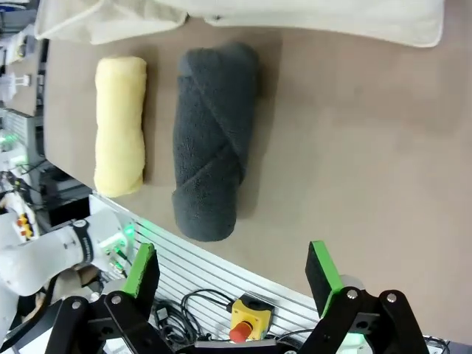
From the image, the width of the grey towel is estimated at 8.1 cm.
Looking at the emergency stop button and the grey towel, the one further back is the emergency stop button.
